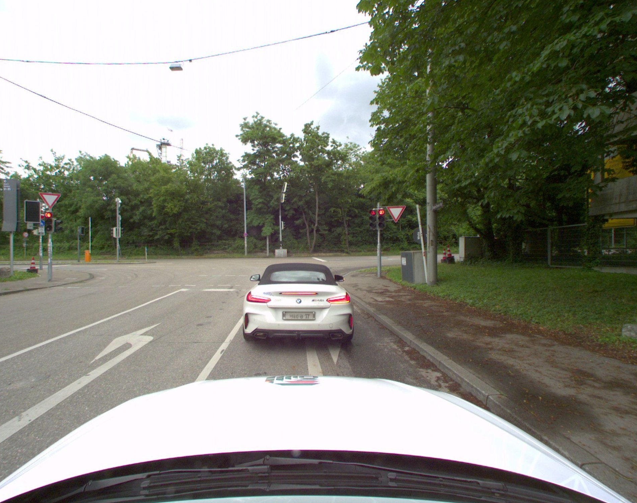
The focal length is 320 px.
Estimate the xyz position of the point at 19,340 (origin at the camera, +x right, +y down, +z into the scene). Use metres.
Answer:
(-5.20, 1.52, 5.12)

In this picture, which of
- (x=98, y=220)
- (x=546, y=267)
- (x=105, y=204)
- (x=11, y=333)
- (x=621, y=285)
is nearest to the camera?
(x=11, y=333)

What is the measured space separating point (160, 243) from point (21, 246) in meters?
17.7

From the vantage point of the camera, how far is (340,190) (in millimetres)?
38949

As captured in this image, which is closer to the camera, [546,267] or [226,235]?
[546,267]

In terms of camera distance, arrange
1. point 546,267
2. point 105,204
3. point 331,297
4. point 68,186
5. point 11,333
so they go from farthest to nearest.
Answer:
1. point 68,186
2. point 105,204
3. point 546,267
4. point 11,333
5. point 331,297

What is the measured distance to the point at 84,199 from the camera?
36.9 m

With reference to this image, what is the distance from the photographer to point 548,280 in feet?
35.1

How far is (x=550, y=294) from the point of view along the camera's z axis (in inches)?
341

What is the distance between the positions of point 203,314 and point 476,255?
17505mm

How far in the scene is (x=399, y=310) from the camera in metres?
8.01

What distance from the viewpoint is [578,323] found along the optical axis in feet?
19.5

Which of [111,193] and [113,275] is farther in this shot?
[111,193]

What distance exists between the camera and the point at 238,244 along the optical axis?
4066 cm

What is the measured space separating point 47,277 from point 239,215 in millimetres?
30159

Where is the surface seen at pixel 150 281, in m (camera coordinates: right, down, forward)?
(-8.01, 1.40, 14.59)

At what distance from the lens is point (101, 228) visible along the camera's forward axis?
1550 inches

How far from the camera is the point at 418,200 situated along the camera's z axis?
1692 inches

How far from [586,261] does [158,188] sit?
37693 mm

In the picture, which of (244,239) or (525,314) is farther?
(244,239)

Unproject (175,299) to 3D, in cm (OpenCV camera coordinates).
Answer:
(-448, 147, 970)

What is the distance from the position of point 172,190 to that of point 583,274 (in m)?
34.8

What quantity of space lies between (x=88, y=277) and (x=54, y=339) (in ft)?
46.0
